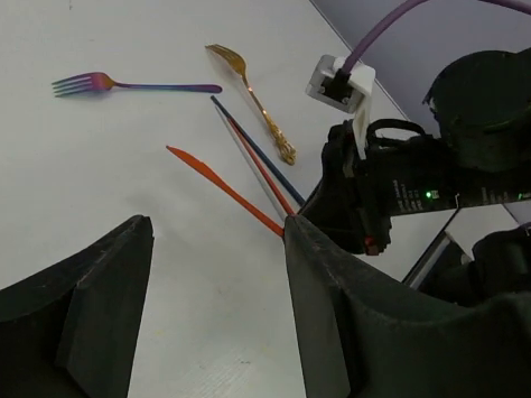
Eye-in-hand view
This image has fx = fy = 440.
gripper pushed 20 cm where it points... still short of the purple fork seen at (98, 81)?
Yes.

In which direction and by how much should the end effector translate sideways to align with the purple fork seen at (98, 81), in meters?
Left by 0.137 m.

